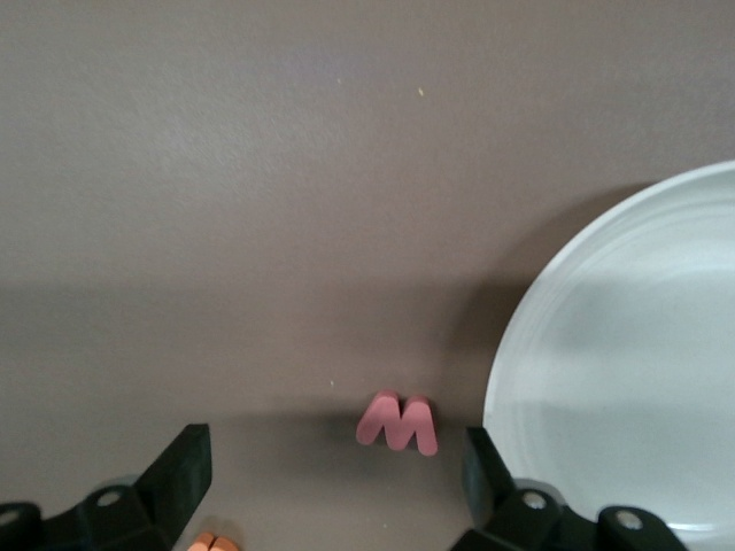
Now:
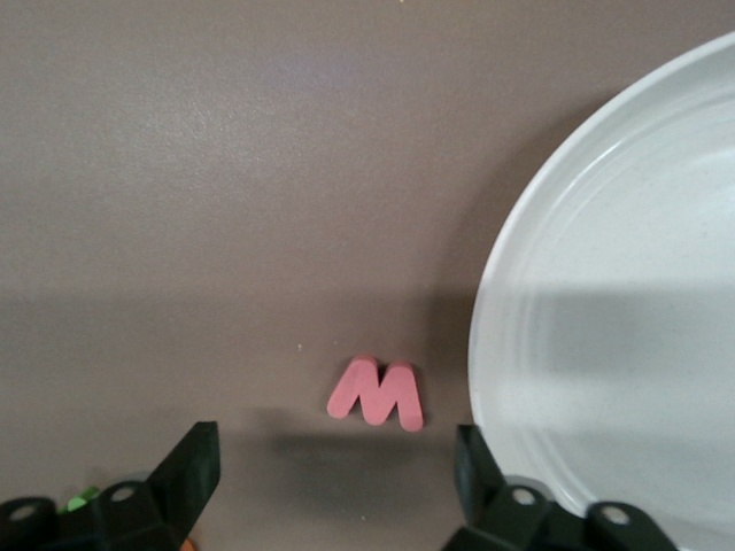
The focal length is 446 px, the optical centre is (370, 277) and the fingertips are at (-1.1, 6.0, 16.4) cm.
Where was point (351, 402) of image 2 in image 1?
[376, 431]
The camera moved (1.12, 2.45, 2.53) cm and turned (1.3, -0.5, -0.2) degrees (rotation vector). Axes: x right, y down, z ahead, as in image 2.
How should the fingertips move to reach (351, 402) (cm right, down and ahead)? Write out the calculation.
Match in image 1: (376, 431)
Lens distortion: small
Corrected for the turn = (376, 431) rotated by (-1.3, 0.5, 0.2) degrees = (379, 442)
Disparity in y = 442 - 402 = 40 px
Pixels from centre = 442 - 277 = 165 px
Depth = (focal length × move down - pixels from centre × move ahead) / disparity = (446 × 2.45 - 165 × 2.53) / 40 = (1092.7 - 417.45) / 40 = 675.25 / 40 = 16.9 cm
Right of the camera = (x - centre x) × depth / focal length = (351 - 370) × 16.9 / 446 = -0.7 cm
Down from the camera = (y - centre y) × depth / focal length = (402 - 277) × 16.9 / 446 = 4.7 cm
From the fingertips = (right, down, depth) - fingertips = (-0.7, 4.7, 16.9) - (-1.1, 6.0, 16.4) = (0.4, -1.3, 0.5) cm
If I closed now, would that point be between the fingertips? maybe
